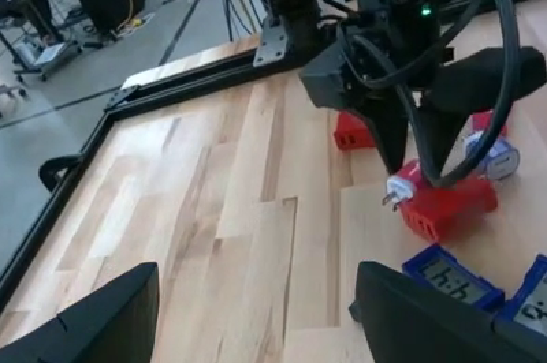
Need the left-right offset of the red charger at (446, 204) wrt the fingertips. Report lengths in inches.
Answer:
6.6 in to the right
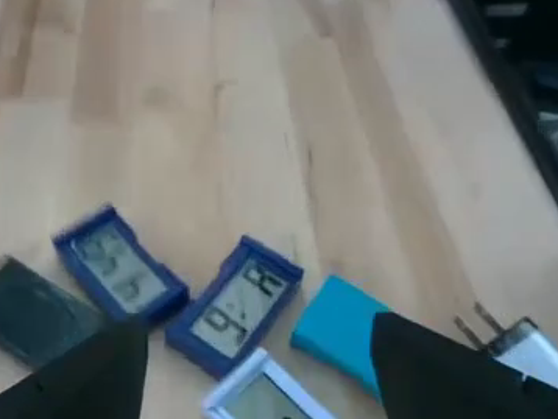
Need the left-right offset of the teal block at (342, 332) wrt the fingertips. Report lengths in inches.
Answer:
1.7 in to the right
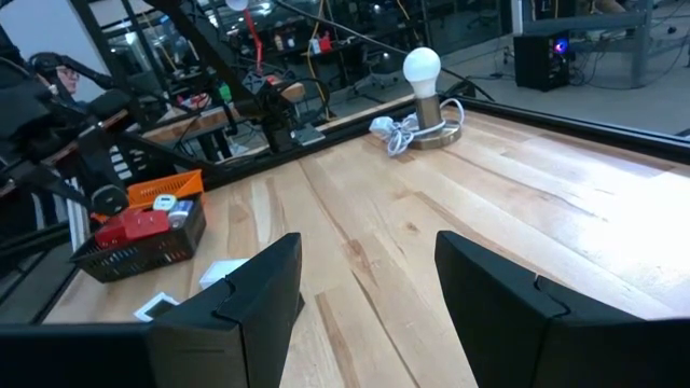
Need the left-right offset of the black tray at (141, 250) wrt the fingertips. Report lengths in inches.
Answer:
10.5 in to the left
